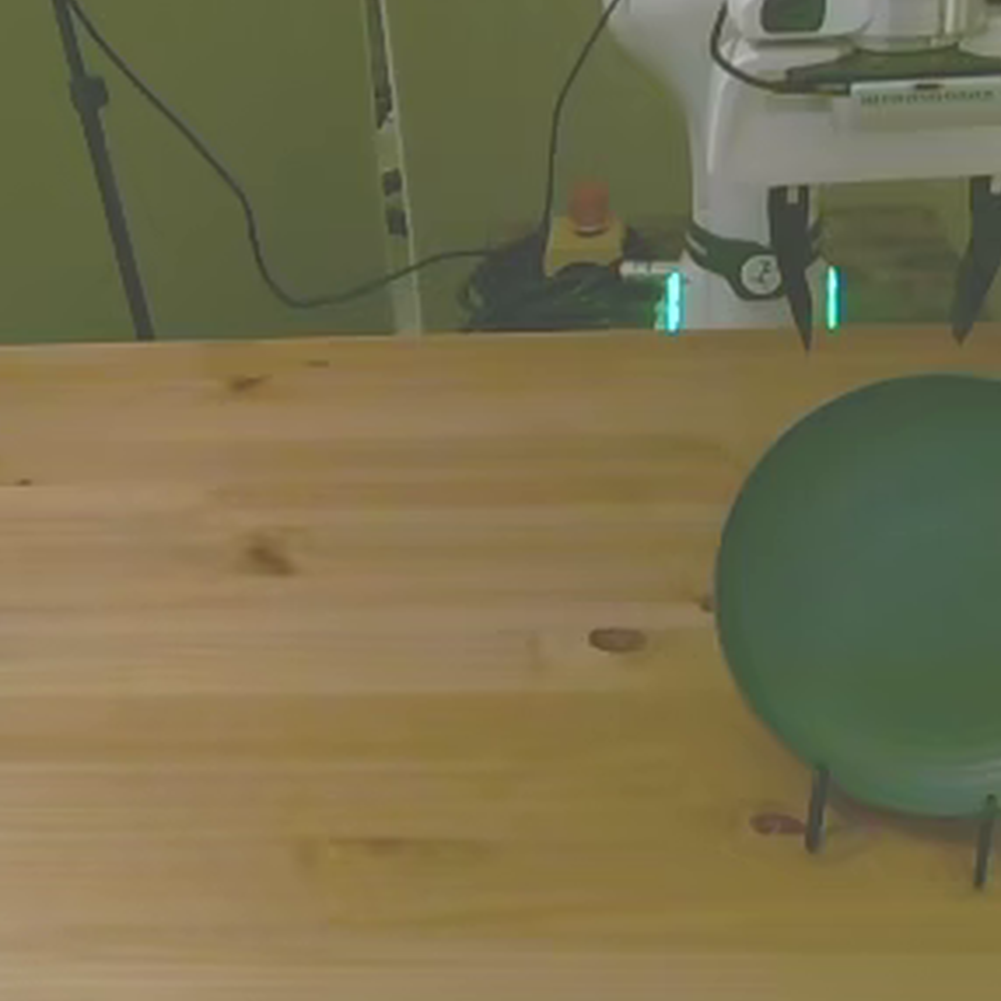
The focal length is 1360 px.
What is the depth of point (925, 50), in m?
0.669
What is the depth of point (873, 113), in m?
0.697
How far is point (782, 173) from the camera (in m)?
0.713
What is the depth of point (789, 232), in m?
0.735
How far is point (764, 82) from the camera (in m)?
0.690
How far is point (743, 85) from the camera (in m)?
0.687
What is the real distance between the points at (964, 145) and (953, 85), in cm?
3.1
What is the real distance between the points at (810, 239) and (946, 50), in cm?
11.9
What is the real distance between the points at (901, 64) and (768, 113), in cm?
6.9
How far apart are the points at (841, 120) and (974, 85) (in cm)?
6.8
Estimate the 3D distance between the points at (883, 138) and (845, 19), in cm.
7.2
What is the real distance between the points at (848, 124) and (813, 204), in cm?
4.8
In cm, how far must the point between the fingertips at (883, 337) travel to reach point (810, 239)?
8.0
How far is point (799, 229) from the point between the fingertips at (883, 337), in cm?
8.8
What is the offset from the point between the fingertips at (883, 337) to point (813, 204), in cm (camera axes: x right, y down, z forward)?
-4.9, -6.8, -4.7
